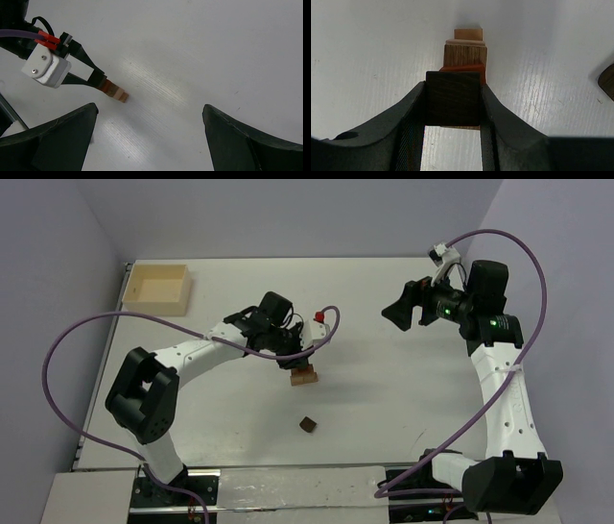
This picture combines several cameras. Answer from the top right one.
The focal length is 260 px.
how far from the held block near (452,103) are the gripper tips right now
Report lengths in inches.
around 0.5 in
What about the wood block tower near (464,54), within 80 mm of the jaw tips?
yes
